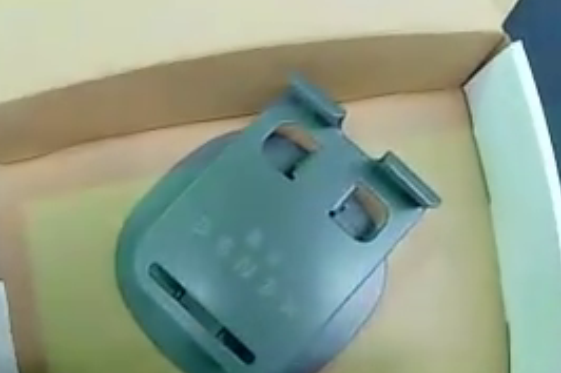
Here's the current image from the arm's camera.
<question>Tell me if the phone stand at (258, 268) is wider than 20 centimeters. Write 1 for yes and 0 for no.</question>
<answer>0</answer>
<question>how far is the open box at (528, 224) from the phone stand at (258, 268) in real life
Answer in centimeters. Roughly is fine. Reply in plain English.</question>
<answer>8 centimeters or so.</answer>
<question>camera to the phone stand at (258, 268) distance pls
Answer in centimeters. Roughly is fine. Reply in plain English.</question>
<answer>It's 13 centimeters away.</answer>
